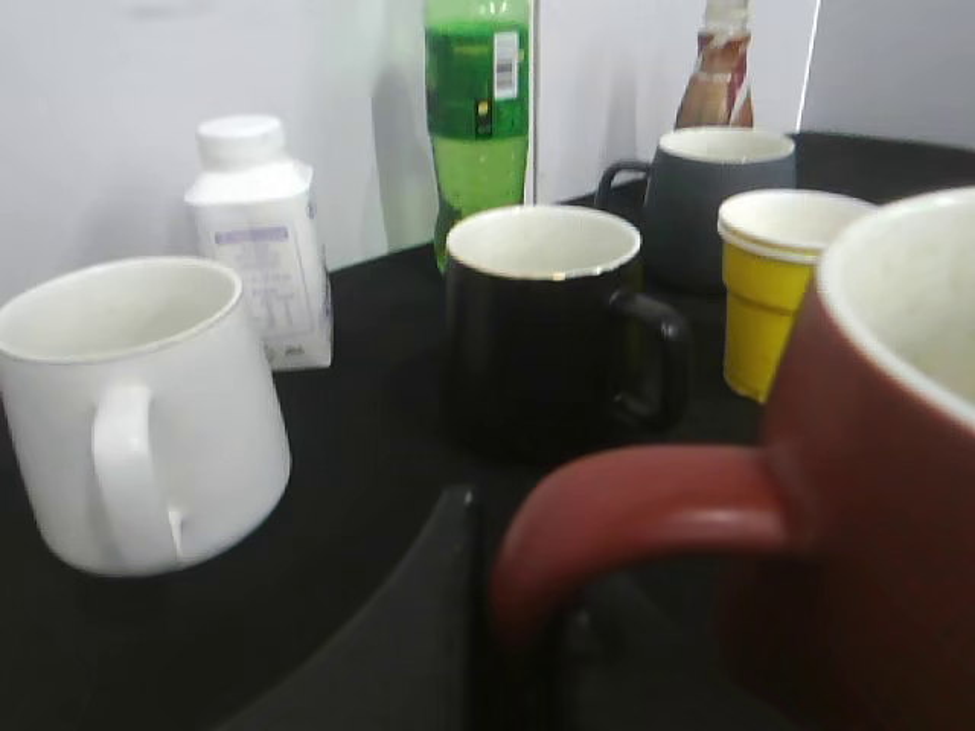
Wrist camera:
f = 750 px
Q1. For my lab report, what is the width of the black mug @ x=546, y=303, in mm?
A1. 95 mm

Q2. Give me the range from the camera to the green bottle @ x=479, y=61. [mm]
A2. 415 mm

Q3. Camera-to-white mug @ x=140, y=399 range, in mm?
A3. 223 mm

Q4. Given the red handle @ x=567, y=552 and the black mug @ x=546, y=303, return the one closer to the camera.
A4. the red handle

